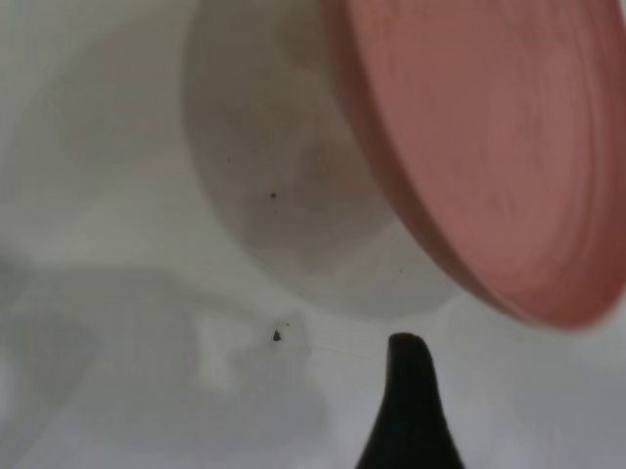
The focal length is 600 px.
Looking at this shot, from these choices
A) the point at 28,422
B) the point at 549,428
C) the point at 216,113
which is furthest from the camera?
the point at 549,428

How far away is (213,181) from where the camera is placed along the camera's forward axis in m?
0.269

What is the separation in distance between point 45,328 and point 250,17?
166 millimetres

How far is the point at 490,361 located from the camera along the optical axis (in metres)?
0.324

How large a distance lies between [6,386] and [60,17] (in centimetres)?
14.9

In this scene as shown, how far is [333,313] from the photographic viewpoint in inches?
11.29

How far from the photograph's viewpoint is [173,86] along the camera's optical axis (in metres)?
0.266

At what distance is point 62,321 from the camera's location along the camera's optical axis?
23.7 centimetres

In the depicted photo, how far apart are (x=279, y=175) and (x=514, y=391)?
0.572ft

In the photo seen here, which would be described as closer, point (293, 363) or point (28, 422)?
point (28, 422)

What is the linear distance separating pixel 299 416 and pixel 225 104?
14.7 cm

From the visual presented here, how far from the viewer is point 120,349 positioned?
0.245 metres

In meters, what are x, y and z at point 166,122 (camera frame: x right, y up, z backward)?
(-0.067, 0.052, -0.263)

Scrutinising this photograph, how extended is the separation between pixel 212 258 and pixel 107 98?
0.081 metres

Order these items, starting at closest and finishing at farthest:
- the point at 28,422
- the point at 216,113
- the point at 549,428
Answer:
the point at 28,422 → the point at 216,113 → the point at 549,428

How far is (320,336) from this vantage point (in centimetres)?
28.3

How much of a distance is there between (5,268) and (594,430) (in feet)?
1.045

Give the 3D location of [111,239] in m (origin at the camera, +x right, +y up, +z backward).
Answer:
(-0.085, 0.001, -0.248)

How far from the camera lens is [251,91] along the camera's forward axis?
281mm

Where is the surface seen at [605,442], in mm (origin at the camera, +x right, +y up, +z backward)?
(167, -117, -352)

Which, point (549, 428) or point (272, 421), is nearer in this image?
point (272, 421)

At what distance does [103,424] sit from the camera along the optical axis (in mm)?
239

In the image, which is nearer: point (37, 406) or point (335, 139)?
point (37, 406)
